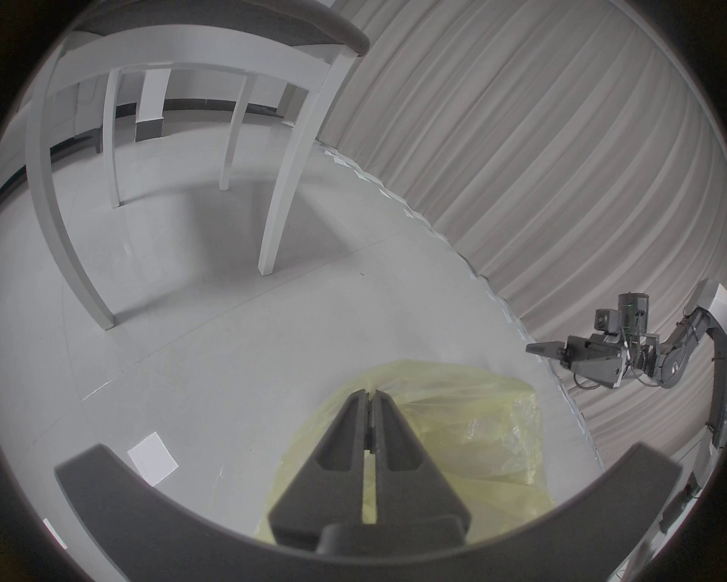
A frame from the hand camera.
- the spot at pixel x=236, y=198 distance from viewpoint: 20 inches.
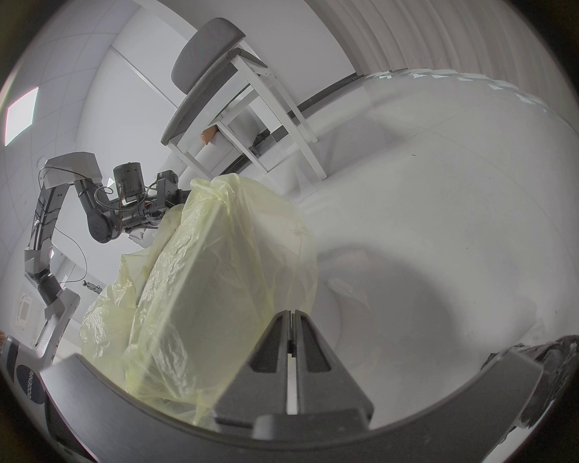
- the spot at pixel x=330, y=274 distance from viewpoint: 11 inches.
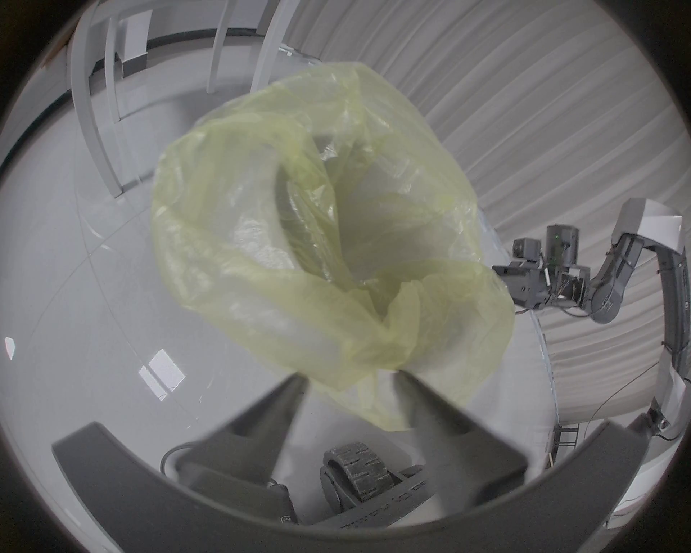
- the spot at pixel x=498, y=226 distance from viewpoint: 40 inches.
